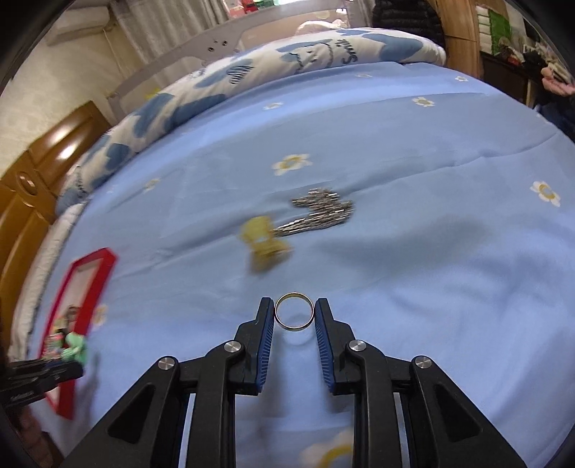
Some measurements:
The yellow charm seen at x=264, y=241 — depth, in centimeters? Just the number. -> 16.9
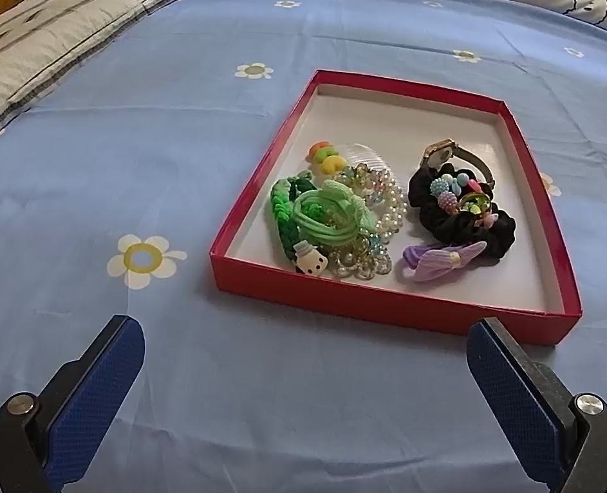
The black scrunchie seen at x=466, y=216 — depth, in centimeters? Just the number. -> 23.5
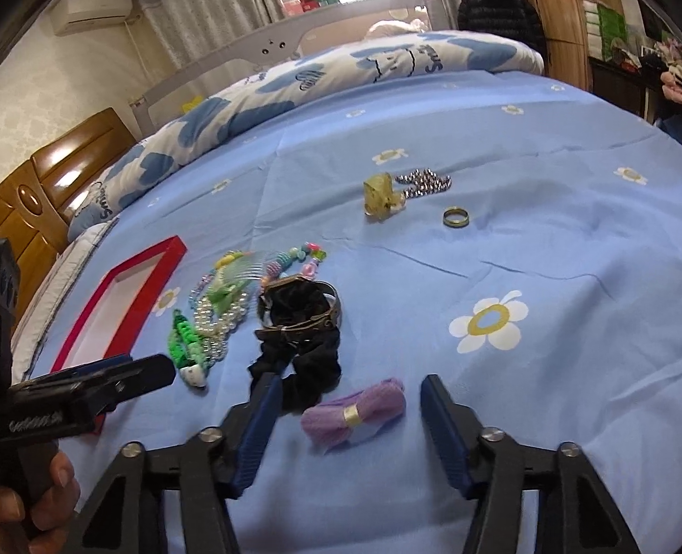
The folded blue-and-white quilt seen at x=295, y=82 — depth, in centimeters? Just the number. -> 74.2
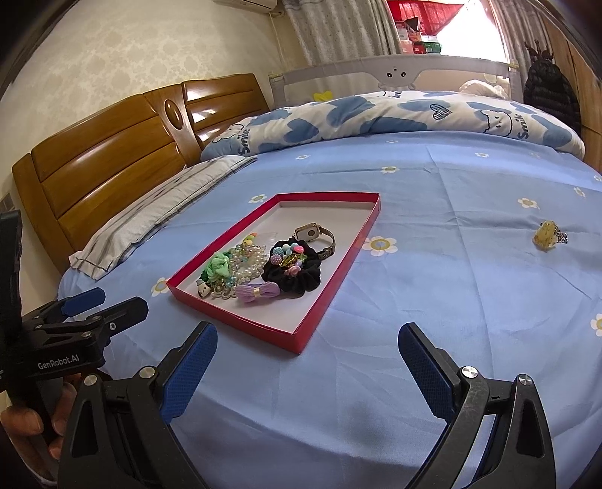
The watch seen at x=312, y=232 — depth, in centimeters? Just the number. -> 32.2
